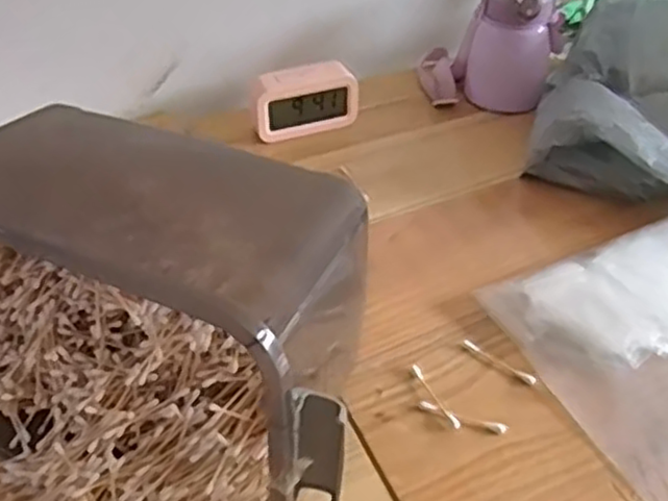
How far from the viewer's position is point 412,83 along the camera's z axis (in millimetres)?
1054

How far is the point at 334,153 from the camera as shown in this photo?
0.926 meters

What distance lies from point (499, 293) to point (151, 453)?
355 mm

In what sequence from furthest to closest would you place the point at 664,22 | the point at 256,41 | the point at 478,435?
the point at 256,41
the point at 664,22
the point at 478,435

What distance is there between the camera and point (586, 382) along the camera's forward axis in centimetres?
65.3

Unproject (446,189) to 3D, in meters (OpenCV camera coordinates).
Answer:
(0.137, -0.075, 0.886)

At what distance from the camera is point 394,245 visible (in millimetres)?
793

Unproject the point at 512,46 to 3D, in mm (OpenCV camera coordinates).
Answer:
(232, -267, 946)

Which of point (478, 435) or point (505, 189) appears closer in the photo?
point (478, 435)

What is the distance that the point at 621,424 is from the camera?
62.8 centimetres

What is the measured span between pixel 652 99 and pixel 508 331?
1.230 ft

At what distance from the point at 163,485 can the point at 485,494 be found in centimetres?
24.8

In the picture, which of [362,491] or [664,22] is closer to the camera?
[362,491]

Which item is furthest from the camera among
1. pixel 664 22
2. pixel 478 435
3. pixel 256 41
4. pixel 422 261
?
pixel 256 41

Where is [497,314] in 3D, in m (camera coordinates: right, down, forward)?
(0.156, 0.060, 0.702)

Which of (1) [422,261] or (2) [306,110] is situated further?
(2) [306,110]

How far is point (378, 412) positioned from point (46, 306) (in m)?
0.292

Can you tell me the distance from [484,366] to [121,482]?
332mm

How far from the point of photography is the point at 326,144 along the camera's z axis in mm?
941

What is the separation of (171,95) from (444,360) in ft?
1.784

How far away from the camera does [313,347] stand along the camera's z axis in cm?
58.3

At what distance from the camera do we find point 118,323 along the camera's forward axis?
0.582 m

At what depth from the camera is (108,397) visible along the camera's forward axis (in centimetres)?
56.7
